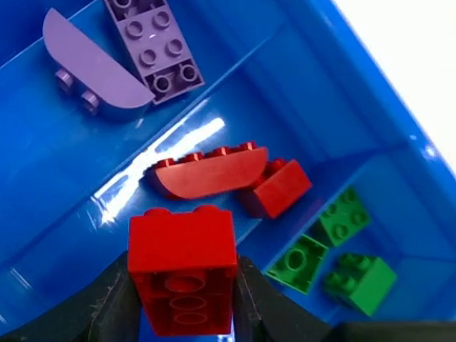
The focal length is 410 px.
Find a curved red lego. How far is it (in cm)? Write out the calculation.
Location: (225, 169)
Edge pixels: (206, 154), (215, 194)
Size in pixels = √((215 − 206)² + (194 − 154)²) = 41 px
Real size ≈ 2.1 cm
Depth = focal length × real size ÷ size in pixels = 410 × 2.1 ÷ 41 = 21.0 cm
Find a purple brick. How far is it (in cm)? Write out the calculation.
Location: (145, 22)
Edge pixels: (128, 51), (178, 28)
Size in pixels = √((178 − 128)² + (51 − 28)²) = 55 px
Real size ≈ 3.1 cm
Depth = focal length × real size ÷ size in pixels = 410 × 3.1 ÷ 55 = 23.1 cm
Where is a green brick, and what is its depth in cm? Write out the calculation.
Location: (297, 268)
Edge pixels: (286, 284), (310, 238)
Size in pixels = √((310 − 286)² + (284 − 238)²) = 52 px
Real size ≈ 3.1 cm
Depth = focal length × real size ÷ size in pixels = 410 × 3.1 ÷ 52 = 24.4 cm
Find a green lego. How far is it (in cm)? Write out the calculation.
Location: (360, 282)
Edge pixels: (336, 264), (385, 296)
Size in pixels = √((385 − 336)² + (296 − 264)²) = 59 px
Real size ≈ 3.6 cm
Depth = focal length × real size ÷ size in pixels = 410 × 3.6 ÷ 59 = 25.0 cm
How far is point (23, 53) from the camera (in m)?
0.22
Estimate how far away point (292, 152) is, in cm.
26.5
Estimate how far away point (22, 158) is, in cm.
21.9
